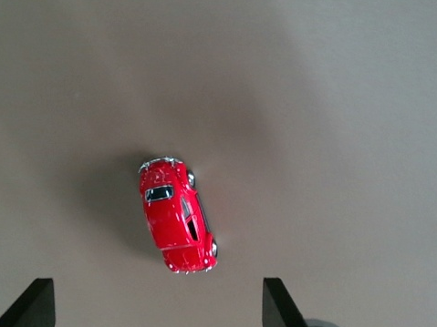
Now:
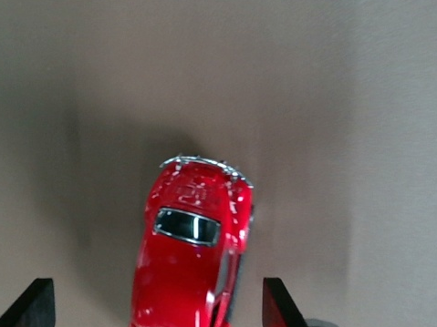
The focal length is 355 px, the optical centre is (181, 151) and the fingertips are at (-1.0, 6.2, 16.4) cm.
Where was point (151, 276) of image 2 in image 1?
[155, 222]
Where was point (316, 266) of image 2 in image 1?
[236, 184]
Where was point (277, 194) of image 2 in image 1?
[199, 160]
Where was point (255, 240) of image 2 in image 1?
[200, 185]
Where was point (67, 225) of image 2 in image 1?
[109, 222]
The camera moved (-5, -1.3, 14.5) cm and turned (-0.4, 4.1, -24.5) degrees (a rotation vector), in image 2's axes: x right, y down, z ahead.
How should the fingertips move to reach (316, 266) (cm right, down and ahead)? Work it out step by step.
In image 1: (236, 184)
Lens distortion: small
With the camera's turn undone = (236, 184) rotated by (0.4, -4.1, 24.5) degrees = (193, 196)
Shift in x = 193 − 316 = -123 px
Pixels from centre = 193 − 181 = 12 px
Depth = (focal length × move right − pixels from centre × move ahead) ÷ shift = (355 × (-5) − 12 × 14.5) ÷ (-123) = (-1775 − 174) ÷ (-123) = -1949 ÷ (-123) = 15.8 cm
Right of the camera = (x − centre x) × depth ÷ focal length = (316 − 181) × 15.8 ÷ 355 = 6.0 cm
Down from the camera = (y − centre y) × depth ÷ focal length = (266 − 151) × 15.8 ÷ 355 = 5.1 cm
Offset = (right, down, depth) − fingertips = (6.0, 5.1, 15.8) − (-1.0, 6.2, 16.4) = (7.0, -1.1, -0.6) cm
If I closed now, would that point be between the fingertips? no
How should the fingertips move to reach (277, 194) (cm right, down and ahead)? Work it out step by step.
In image 1: (199, 160)
Lens distortion: small
With the camera's turn undone = (199, 160) rotated by (0.4, -4.1, 24.5) degrees = (170, 159)
Shift in x = 170 − 277 = -107 px
Pixels from centre = 170 − 181 = -11 px
Depth = (focal length × move right − pixels from centre × move ahead) ÷ shift = (355 × (-5) − (-11) × 14.5) ÷ (-107) = (-1775 − (-159.5)) ÷ (-107) = -1615.5 ÷ (-107) = 15.1 cm
Right of the camera = (x − centre x) × depth ÷ focal length = (277 − 181) × 15.1 ÷ 355 = 4.1 cm
Down from the camera = (y − centre y) × depth ÷ focal length = (194 − 151) × 15.1 ÷ 355 = 1.8 cm
Offset = (right, down, depth) − fingertips = (4.1, 1.8, 15.1) − (-1.0, 6.2, 16.4) = (5.1, -4.4, -1.3) cm
If I closed now, would that point be between the fingertips? no
